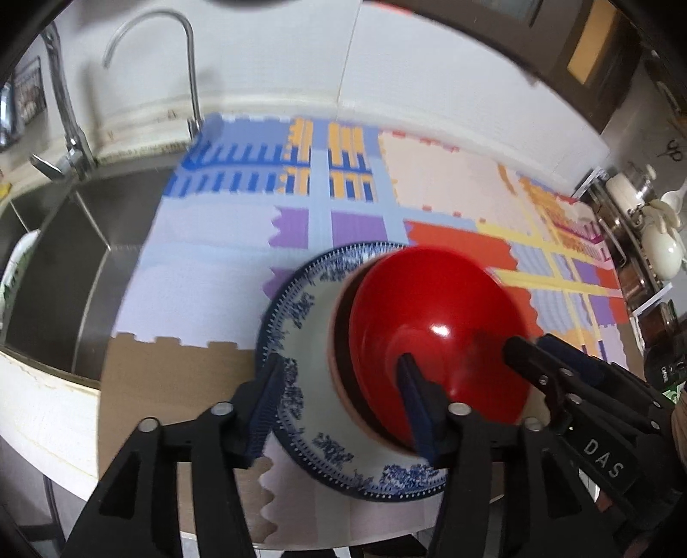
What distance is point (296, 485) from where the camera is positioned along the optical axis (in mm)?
147

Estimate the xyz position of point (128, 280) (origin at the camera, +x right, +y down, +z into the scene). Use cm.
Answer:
(-21.7, -1.1, 20.6)

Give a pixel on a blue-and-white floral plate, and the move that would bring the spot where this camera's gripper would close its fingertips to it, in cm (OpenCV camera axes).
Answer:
(301,326), offset (-2.8, -1.0, 5.7)

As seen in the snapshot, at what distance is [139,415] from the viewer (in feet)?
0.473

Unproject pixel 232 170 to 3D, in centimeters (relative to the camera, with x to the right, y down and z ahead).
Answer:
(-13.7, -15.5, 29.1)

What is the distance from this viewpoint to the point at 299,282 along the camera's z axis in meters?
0.200

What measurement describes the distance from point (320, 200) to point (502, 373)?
0.248 meters

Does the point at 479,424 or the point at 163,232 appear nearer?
the point at 479,424

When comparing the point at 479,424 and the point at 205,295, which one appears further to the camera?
the point at 205,295

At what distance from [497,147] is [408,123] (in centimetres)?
21.3

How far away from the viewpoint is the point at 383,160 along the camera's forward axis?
35.6cm

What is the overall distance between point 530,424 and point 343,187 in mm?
303

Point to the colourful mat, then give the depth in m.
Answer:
(451, 189), 0.356 m

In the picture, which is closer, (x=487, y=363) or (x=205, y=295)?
(x=487, y=363)

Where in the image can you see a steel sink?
(65,266)

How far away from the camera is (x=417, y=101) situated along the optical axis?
0.361m

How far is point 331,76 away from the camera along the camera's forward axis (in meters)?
0.319

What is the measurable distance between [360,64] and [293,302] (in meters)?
0.387

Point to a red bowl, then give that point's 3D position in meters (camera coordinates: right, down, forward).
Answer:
(434, 318), at (0.063, 0.018, 0.170)

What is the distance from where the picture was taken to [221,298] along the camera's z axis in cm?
20.8

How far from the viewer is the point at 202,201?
0.852 feet
